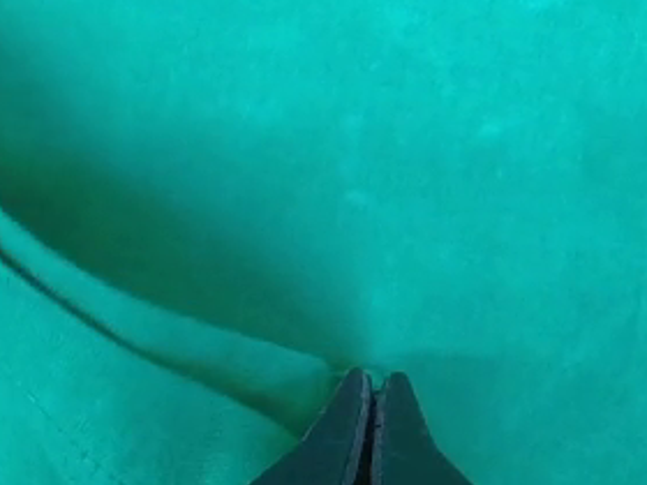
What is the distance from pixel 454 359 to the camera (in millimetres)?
158

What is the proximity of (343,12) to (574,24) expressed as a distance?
0.040 metres

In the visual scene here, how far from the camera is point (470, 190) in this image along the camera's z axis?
0.515 ft

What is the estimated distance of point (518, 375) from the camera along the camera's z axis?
0.156 m

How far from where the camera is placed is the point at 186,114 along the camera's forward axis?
0.556 feet

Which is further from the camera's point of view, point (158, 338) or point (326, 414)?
point (158, 338)

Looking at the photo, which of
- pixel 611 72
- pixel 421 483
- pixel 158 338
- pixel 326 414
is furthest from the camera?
pixel 158 338

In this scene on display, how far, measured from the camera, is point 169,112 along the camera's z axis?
17.0 centimetres

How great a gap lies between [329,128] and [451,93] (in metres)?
0.023

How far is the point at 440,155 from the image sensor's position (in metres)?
0.158

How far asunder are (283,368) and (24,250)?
2.16 inches

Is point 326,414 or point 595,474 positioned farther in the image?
point 595,474

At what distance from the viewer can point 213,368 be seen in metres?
0.169

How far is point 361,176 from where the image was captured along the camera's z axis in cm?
16.2

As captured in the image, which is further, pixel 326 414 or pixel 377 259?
pixel 377 259

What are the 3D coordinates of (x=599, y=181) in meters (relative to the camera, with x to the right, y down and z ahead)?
(0.047, -0.010, 0.151)

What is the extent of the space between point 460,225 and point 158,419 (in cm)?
6.7

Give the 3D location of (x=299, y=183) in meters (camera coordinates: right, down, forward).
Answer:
(-0.004, -0.010, 0.164)

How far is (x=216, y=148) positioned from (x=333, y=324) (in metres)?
0.038

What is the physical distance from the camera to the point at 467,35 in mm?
156

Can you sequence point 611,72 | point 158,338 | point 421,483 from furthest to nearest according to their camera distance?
point 158,338 > point 611,72 > point 421,483

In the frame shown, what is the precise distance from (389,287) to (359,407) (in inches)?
1.54

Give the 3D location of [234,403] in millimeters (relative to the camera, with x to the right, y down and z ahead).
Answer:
(-16, 30, 168)
